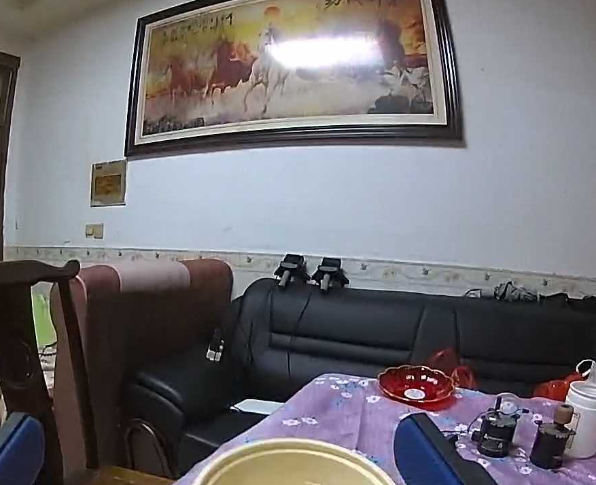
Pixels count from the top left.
How far is the point at (45,182) to the black sofa located at (391,337)? 2.62 m
Depth reading at the wooden chair located at (17,351)? 0.65 m
Quick check: how far is the wooden chair located at (17,351) from the point at (526,169)? 2.04 m
